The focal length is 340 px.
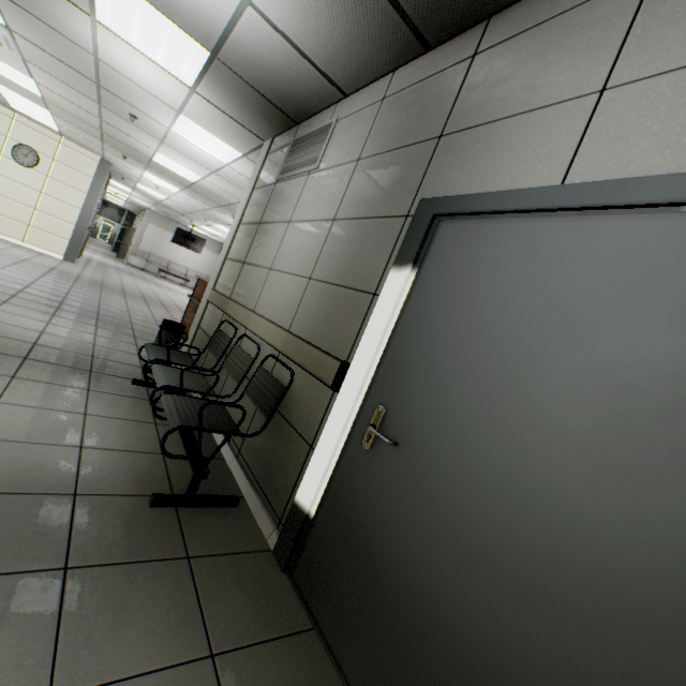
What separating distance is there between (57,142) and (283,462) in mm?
12540

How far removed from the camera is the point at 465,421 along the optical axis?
1341mm

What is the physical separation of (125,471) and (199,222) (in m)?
15.7

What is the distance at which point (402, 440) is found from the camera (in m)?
1.54

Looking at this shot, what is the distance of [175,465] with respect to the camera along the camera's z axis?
2.44 metres

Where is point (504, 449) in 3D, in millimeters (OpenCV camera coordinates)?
(566, 374, 1203)

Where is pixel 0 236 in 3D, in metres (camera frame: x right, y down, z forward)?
(-9.56, -2.98, 9.57)

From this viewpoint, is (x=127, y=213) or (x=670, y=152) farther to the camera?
(x=127, y=213)

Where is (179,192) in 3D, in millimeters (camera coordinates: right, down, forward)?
(-5082, -4682, 10664)

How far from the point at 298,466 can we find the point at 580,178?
6.46ft

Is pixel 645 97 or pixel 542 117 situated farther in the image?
pixel 542 117

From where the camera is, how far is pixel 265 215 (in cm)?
388

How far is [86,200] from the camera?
34.0 feet

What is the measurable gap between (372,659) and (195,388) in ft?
6.86

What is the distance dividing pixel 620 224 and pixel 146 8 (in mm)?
4128

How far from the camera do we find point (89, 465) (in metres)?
2.08

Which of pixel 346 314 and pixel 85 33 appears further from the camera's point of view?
pixel 85 33

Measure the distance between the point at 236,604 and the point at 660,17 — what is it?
291 centimetres

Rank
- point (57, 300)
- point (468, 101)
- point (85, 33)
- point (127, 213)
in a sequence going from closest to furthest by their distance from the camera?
1. point (468, 101)
2. point (85, 33)
3. point (57, 300)
4. point (127, 213)

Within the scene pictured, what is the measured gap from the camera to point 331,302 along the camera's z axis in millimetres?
2332

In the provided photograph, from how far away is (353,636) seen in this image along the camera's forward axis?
144cm

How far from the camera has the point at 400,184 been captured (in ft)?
6.99

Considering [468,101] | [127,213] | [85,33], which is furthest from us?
[127,213]
